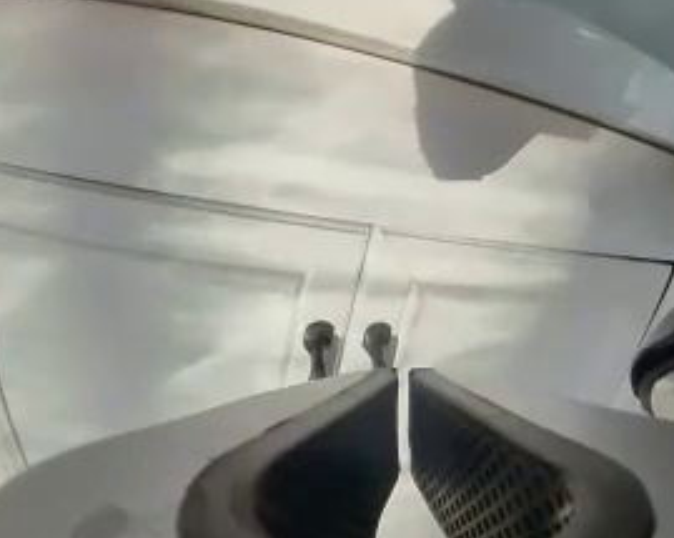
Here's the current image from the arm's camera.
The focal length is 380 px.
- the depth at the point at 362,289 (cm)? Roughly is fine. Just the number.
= 23
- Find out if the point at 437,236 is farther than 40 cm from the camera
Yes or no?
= no
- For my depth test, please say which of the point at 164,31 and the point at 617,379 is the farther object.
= point at 617,379
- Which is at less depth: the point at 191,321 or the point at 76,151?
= point at 76,151
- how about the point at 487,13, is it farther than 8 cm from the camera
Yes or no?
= yes
